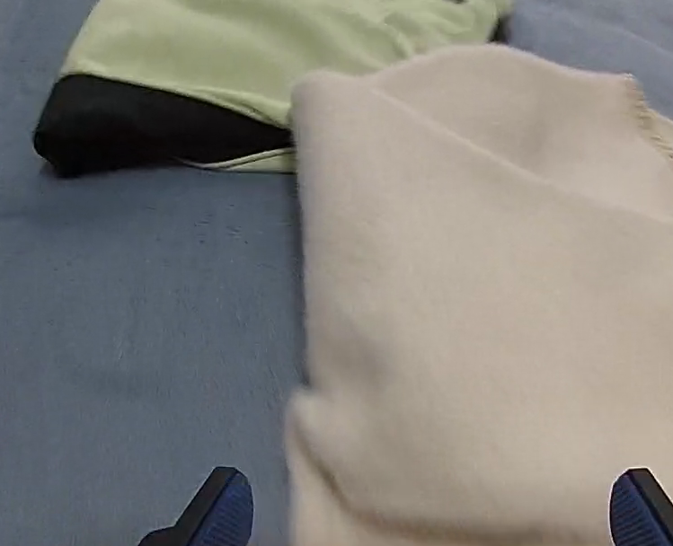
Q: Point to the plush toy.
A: No plush toy visible
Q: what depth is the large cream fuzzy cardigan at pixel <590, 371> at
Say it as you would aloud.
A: Nineteen centimetres
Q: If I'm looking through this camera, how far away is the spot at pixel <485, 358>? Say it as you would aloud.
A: Eighteen centimetres
